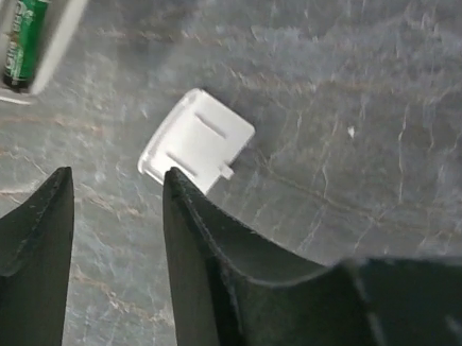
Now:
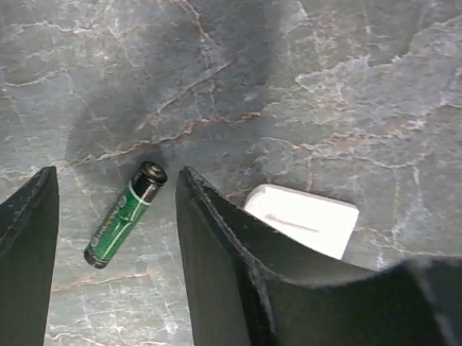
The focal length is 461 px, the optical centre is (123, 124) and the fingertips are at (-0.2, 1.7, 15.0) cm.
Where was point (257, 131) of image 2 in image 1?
[214, 54]
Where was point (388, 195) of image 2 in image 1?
[277, 129]
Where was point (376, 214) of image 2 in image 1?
[265, 139]
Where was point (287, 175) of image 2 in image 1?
[220, 91]
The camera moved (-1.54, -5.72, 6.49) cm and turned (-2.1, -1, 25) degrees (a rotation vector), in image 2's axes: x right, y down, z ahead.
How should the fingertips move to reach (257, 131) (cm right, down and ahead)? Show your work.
Match in image 1: (214, 54)
Lens distortion: small
Without the rotation = (214, 54) rotated by (2.1, 1, -25) degrees = (181, 3)
Parallax in y = 3 - 131 = -128 px
Pixels from centre = 3 - 124 = -121 px
Depth = (focal length × move down - pixels from centre × move ahead) / parallax = (461 × (-5.72) - (-121) × 6.49) / (-128) = (-2636.92 - (-785.29)) / (-128) = -1851.63 / (-128) = 14.5 cm
Right of the camera = (x - centre x) × depth / focal length = (257 - 123) × 14.5 / 461 = 4.2 cm
Down from the camera = (y - centre y) × depth / focal length = (131 - 124) × 14.5 / 461 = 0.2 cm
Offset = (right, down, depth) - fingertips = (4.2, 0.2, 14.5) - (-0.2, 1.7, 15.0) = (4.4, -1.5, -0.5) cm
Between the fingers? maybe
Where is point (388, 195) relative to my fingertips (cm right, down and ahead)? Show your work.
Match in image 1: (277, 129)
Lens distortion: small
Without the rotation = (277, 129) rotated by (2.1, 1, -25) degrees = (270, 45)
Parallax in y = 45 - 195 = -150 px
Pixels from centre = 45 - 124 = -79 px
Depth = (focal length × move down - pixels from centre × move ahead) / parallax = (461 × (-5.72) - (-79) × 6.49) / (-150) = (-2636.92 - (-512.71)) / (-150) = -2124.21 / (-150) = 14.2 cm
Right of the camera = (x - centre x) × depth / focal length = (388 - 123) × 14.2 / 461 = 8.2 cm
Down from the camera = (y - centre y) × depth / focal length = (195 - 124) × 14.2 / 461 = 2.2 cm
Offset = (right, down, depth) - fingertips = (8.2, 2.2, 14.2) - (-0.2, 1.7, 15.0) = (8.4, 0.5, -0.8) cm
Between the fingers? no
